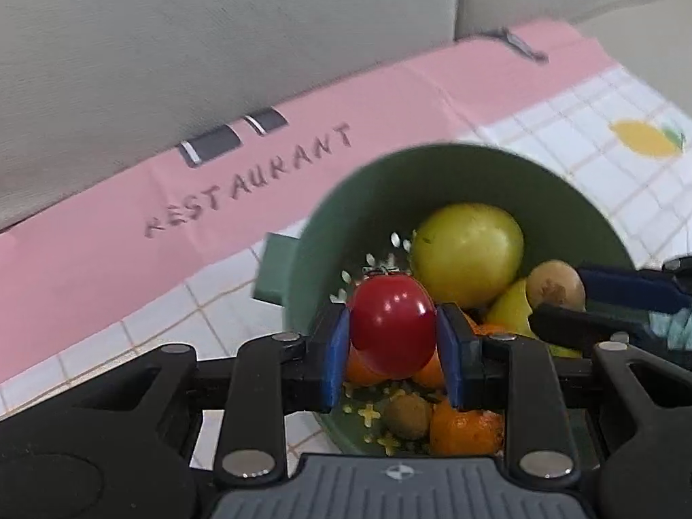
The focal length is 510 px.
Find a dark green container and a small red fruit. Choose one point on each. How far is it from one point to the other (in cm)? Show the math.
Dark green container: at (398, 191), depth: about 28.7 cm
Small red fruit: at (394, 341), depth: about 14.0 cm
Offset across the image: about 4.3 cm
Depth offset = 28.7 - 14.0 = 14.7 cm
Distance = sqrt(offset across the image^2 + depth offset^2) = sqrt(4.3^2 + 14.7^2) = 15.3 cm
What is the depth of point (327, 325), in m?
0.125
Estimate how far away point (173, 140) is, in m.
0.361
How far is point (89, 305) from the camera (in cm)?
26.7
